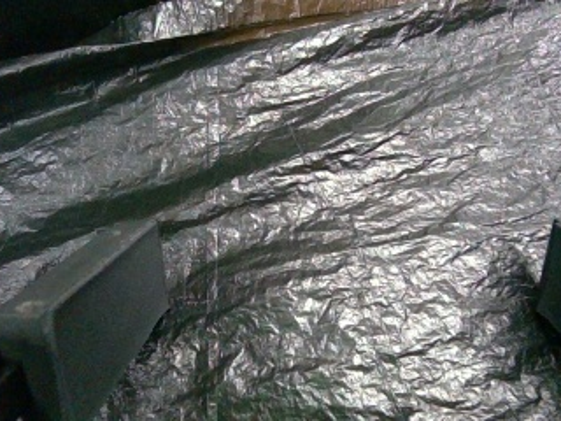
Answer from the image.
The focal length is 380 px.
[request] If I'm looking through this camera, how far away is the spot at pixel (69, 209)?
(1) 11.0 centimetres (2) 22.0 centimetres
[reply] 1
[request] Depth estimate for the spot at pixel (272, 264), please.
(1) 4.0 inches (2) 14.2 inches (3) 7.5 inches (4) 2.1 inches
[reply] 1
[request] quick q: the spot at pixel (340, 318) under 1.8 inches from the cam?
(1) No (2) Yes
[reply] 1
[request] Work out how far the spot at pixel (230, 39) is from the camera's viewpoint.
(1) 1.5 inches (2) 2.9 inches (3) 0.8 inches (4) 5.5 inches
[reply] 4
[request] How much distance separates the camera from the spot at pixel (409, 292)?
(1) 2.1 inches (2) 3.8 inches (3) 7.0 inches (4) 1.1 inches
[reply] 2
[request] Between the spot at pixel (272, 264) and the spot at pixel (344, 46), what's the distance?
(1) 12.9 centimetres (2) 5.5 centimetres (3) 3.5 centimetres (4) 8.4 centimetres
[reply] 4
